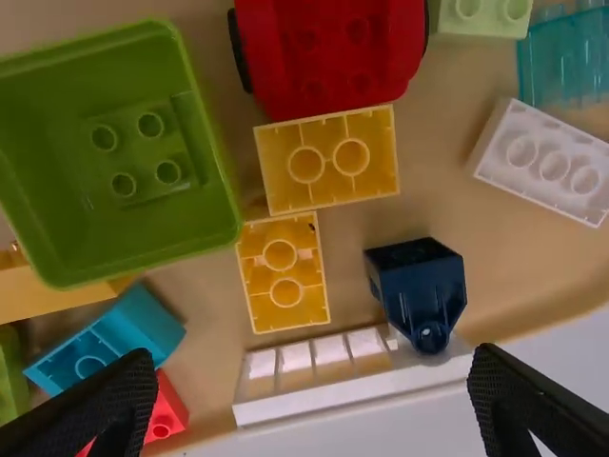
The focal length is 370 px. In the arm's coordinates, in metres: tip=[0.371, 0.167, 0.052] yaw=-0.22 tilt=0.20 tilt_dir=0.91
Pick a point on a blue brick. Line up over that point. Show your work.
Blue brick: at (417, 276)
Going straight down, the gripper lands at: (302, 280)
Gap right in the picture ≈ 0.042 m
Gap up in the picture ≈ 0.005 m
Picture right, in the arm's axes = (cos(yaw), sin(yaw)) = (cos(-0.22), sin(-0.22)) = (0.976, -0.218)
Picture up, in the arm's axes = (-sin(yaw), cos(yaw)) = (0.218, 0.976)
Move = gap right * picture right + gap up * picture up = 0.042 * (0.976, -0.218) + 0.005 * (0.218, 0.976) = (0.042, -0.004) m
Target = tip + move = (0.371, 0.167) + (0.042, -0.004) = (0.413, 0.163) m
Distance to move = sqrt(0.042^2 + (-0.004)^2) = 0.042 m
Lined up already (within 0.02 m)? 0.042 >= 0.02, so no
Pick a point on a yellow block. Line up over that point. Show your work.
Yellow block: at (333, 159)
Going straight down, the gripper lands at: (302, 280)
Gap right in the picture ≈ 0.011 m
Gap up in the picture ≈ 0.048 m
Picture right, in the arm's axes = (cos(yaw), sin(yaw)) = (cos(-0.22), sin(-0.22)) = (0.976, -0.218)
Picture up, in the arm's axes = (-sin(yaw), cos(yaw)) = (0.218, 0.976)
Move = gap right * picture right + gap up * picture up = 0.011 * (0.976, -0.218) + 0.048 * (0.218, 0.976) = (0.021, 0.044) m
Target = tip + move = (0.371, 0.167) + (0.021, 0.044) = (0.392, 0.211) m
Distance to move = sqrt(0.021^2 + 0.044^2) = 0.049 m
Lined up already (within 0.02 m)? 0.049 >= 0.02, so no
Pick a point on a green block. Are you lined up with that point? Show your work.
Green block: at (477, 18)
Going straight down, the gripper lands at: (302, 280)
Gap right in the picture ≈ 0.059 m
Gap up in the picture ≈ 0.093 m
Picture right, in the arm's axes = (cos(yaw), sin(yaw)) = (cos(-0.22), sin(-0.22)) = (0.976, -0.218)
Picture up, in the arm's axes = (-sin(yaw), cos(yaw)) = (0.218, 0.976)
Move = gap right * picture right + gap up * picture up = 0.059 * (0.976, -0.218) + 0.093 * (0.218, 0.976) = (0.078, 0.078) m
Target = tip + move = (0.371, 0.167) + (0.078, 0.078) = (0.449, 0.245) m
Distance to move = sqrt(0.078^2 + 0.078^2) = 0.110 m
Lined up (within 0.02 m)? 0.110 >= 0.02, so no
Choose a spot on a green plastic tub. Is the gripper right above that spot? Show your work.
Green plastic tub: at (115, 180)
Going straight down, the gripper lands at: (302, 280)
Gap right in the picture ≈ -0.069 m
Gap up in the picture ≈ 0.041 m
Picture right, in the arm's axes = (cos(yaw), sin(yaw)) = (cos(-0.22), sin(-0.22)) = (0.976, -0.218)
Picture up, in the arm's axes = (-sin(yaw), cos(yaw)) = (0.218, 0.976)
Move = gap right * picture right + gap up * picture up = -0.069 * (0.976, -0.218) + 0.041 * (0.218, 0.976) = (-0.058, 0.055) m
Target = tip + move = (0.371, 0.167) + (-0.058, 0.055) = (0.313, 0.222) m
Distance to move = sqrt((-0.058)^2 + 0.055^2) = 0.080 m
Lined up (within 0.02 m)? 0.080 >= 0.02, so no
